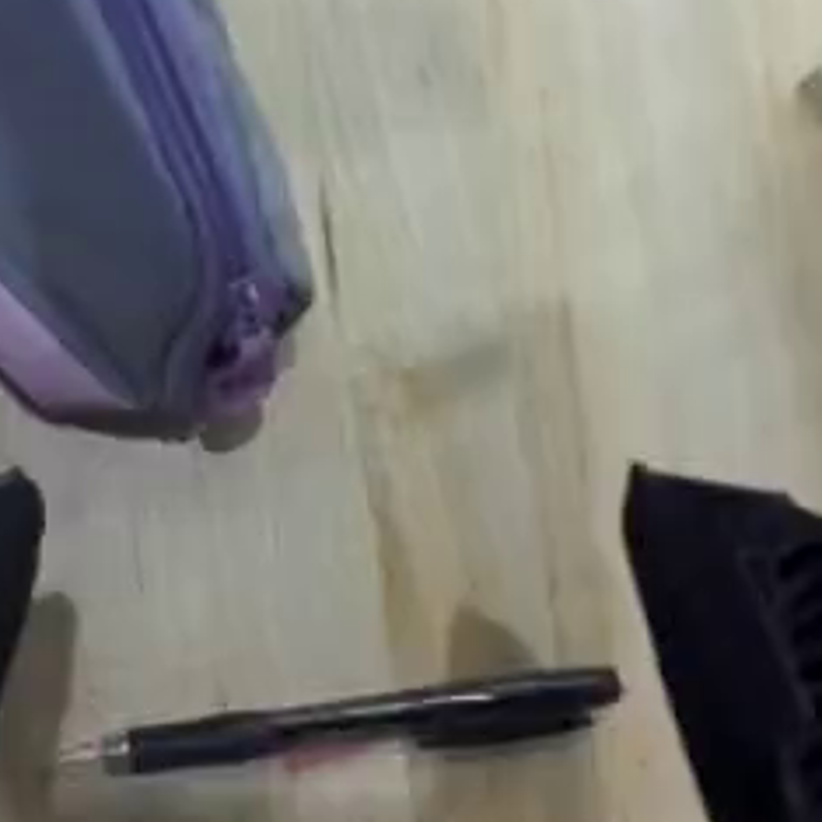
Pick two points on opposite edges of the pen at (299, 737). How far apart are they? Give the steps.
True size ~ 14.0 cm
Edges: (72, 769), (620, 692)
Size in pixels = sqrt((620 - 72)**2 + (769 - 692)**2) = 553 px
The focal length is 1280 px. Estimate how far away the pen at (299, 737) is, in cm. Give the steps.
Depth = focal length * true size / size in pixels = 1280 * 14.0 / 553 = 32.4 cm
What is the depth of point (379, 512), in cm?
33.6
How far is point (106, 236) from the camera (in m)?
0.262
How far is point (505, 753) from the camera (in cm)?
33.2
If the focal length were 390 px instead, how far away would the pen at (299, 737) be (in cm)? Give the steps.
Depth = focal length * true size / size in pixels = 390 * 14.0 / 553 = 9.9 cm
